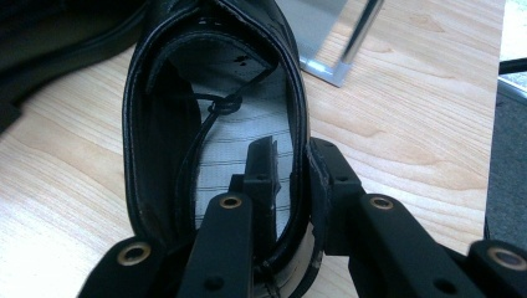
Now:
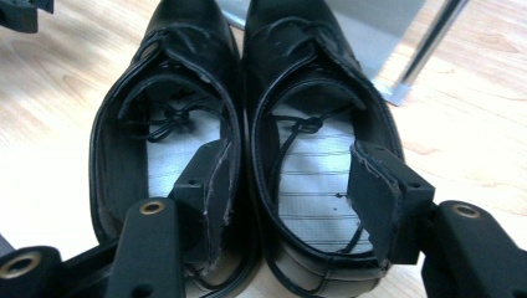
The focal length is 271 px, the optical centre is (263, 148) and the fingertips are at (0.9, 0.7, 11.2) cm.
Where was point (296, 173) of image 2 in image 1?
[218, 163]
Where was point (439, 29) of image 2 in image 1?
[371, 7]
